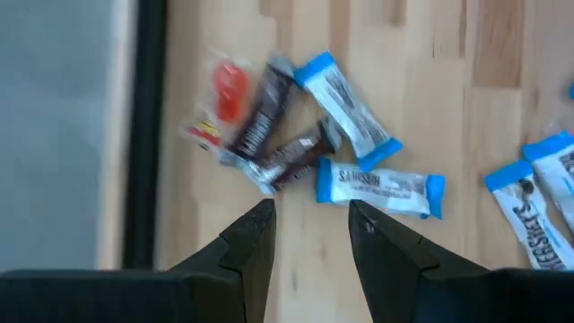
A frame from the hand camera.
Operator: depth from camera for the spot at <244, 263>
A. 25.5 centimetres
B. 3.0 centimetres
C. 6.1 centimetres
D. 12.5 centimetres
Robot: C.
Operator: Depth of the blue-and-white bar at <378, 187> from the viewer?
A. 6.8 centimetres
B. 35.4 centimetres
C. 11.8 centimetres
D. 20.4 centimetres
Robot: D.
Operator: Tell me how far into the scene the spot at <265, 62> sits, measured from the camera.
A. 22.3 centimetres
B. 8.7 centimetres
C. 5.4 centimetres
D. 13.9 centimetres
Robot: A.
